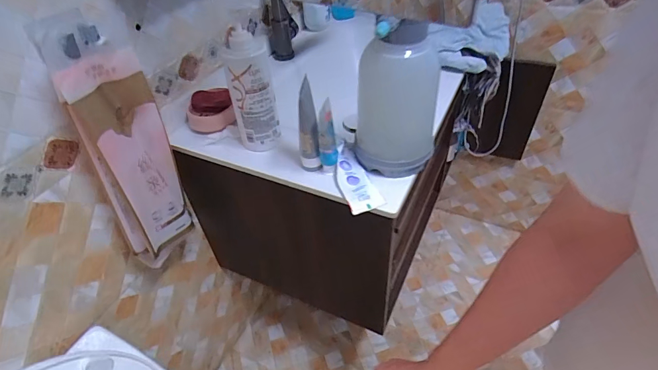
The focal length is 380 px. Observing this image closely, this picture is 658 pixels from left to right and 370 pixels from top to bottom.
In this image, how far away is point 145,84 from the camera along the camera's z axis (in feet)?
2.170

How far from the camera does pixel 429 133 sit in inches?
24.61

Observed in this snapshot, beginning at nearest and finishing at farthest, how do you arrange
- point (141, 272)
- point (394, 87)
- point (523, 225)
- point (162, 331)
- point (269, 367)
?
point (394, 87)
point (141, 272)
point (162, 331)
point (269, 367)
point (523, 225)

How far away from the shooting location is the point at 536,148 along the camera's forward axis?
124.3cm

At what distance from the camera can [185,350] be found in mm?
1039

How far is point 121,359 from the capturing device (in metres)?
0.558

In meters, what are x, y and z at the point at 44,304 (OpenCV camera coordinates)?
(-0.478, 0.202, 0.638)

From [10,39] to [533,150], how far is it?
1328mm

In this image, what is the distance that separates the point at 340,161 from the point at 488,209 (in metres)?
1.086

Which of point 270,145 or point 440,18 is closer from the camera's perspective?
point 270,145

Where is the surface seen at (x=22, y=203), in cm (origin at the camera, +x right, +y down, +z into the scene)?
(-46.0, 2.7, 56.9)

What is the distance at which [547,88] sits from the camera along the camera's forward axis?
1102 millimetres

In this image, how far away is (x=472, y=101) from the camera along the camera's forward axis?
3.417 feet

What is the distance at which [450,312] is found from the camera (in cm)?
128.3

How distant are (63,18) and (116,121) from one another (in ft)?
0.500

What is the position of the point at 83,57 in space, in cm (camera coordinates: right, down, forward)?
(-34.9, -18.2, 54.1)

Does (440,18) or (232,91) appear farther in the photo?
(440,18)

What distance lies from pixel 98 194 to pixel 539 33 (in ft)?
3.761

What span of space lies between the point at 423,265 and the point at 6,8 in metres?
1.350

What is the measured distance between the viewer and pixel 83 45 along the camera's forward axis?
21.29 inches

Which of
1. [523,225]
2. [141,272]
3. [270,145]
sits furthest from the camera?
[523,225]

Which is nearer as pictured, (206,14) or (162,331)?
(206,14)

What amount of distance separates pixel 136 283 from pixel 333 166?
514 millimetres
